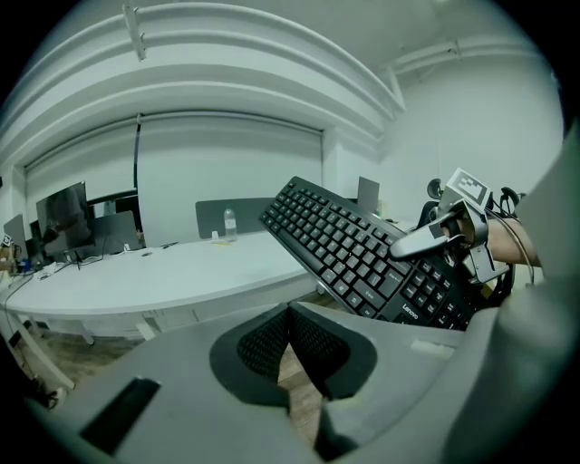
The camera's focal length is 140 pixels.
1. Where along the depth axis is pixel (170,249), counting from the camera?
roughly 63.8 cm
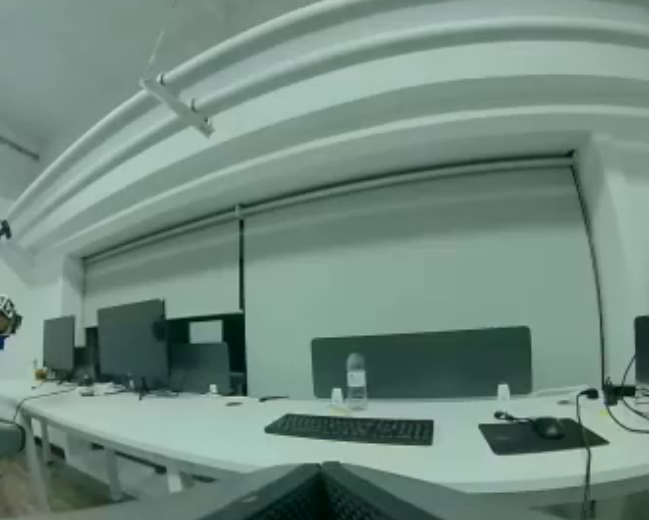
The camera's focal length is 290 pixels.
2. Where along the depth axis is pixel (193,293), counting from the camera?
roughly 176.2 cm
